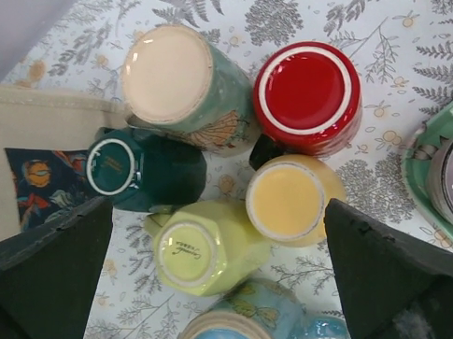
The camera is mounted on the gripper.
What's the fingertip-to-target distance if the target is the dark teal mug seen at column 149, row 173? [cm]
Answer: 16.0 cm
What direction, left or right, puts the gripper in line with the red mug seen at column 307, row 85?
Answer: right
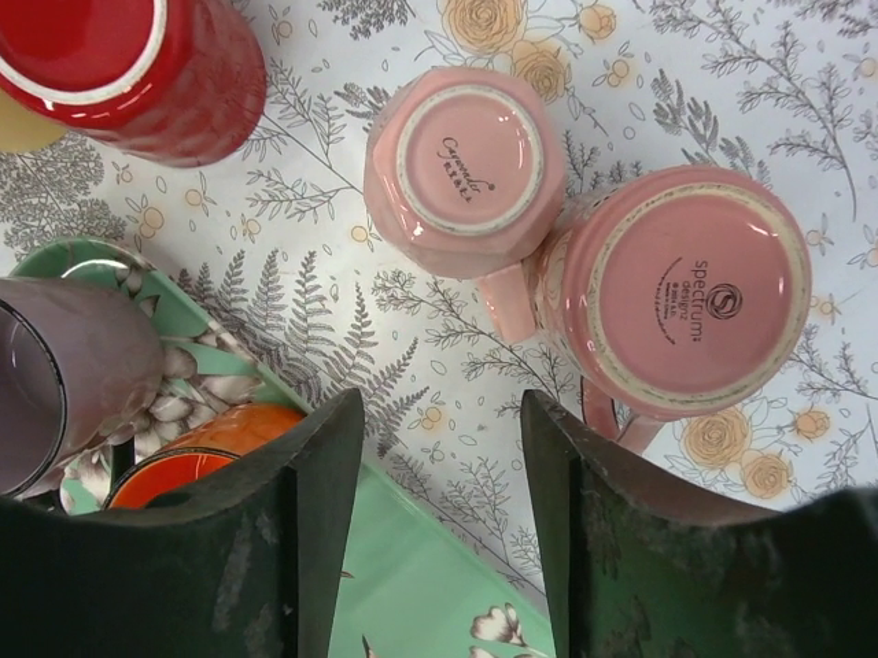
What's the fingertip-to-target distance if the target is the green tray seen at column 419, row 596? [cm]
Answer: 21.2 cm
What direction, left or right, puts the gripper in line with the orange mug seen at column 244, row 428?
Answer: left
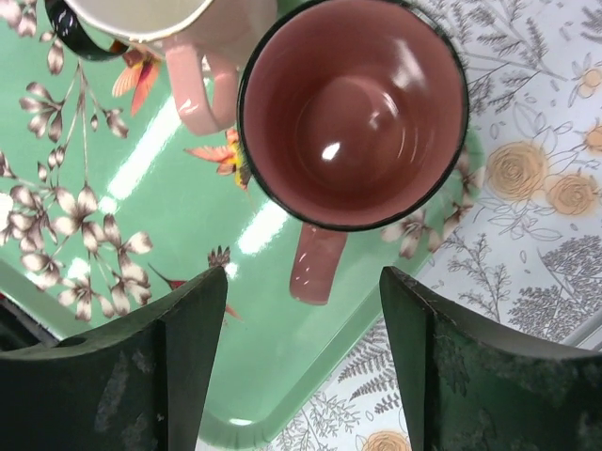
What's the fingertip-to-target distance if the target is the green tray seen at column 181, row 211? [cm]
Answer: 16.0 cm
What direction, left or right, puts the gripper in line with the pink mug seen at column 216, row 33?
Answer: left
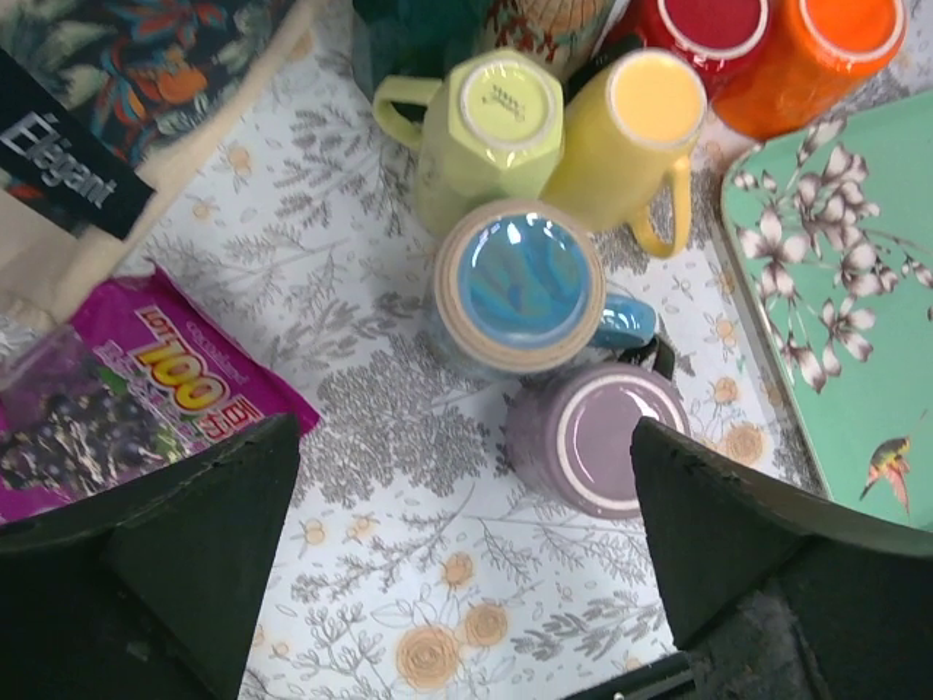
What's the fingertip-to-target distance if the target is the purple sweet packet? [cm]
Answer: 20.6 cm
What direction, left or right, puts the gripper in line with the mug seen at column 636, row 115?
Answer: right
